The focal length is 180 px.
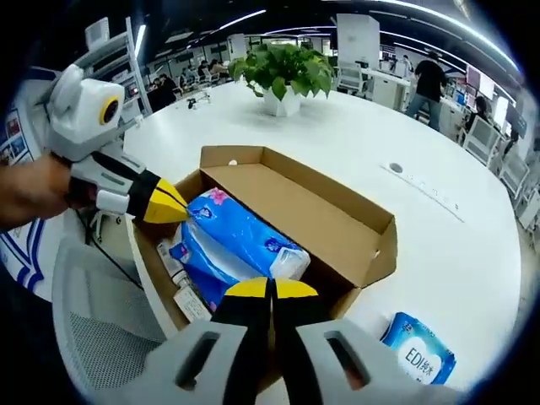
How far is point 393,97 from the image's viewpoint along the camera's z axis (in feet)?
6.448

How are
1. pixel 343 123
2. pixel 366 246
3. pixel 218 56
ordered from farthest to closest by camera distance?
pixel 218 56 → pixel 343 123 → pixel 366 246

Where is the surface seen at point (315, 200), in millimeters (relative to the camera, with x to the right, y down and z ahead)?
(78, 1, 299)

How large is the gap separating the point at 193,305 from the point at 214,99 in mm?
1194

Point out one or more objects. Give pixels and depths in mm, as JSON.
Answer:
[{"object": "lid", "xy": [296, 206], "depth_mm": 258}]

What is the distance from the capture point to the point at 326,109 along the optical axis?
0.667 metres

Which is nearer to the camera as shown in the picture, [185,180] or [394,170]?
[185,180]

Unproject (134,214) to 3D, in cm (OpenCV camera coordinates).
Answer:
(-12.7, 1.4, 13.0)

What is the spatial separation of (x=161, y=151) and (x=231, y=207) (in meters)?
0.590

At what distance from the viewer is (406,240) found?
0.246 metres

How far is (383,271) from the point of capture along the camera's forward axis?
132 millimetres

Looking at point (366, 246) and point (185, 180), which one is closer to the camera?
point (366, 246)

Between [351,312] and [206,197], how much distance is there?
23.8 centimetres

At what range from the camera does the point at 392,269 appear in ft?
0.391

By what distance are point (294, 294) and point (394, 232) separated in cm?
17.7

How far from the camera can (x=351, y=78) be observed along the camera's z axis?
234.5 cm

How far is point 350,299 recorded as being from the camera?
0.434 feet

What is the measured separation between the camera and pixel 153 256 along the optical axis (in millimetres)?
219
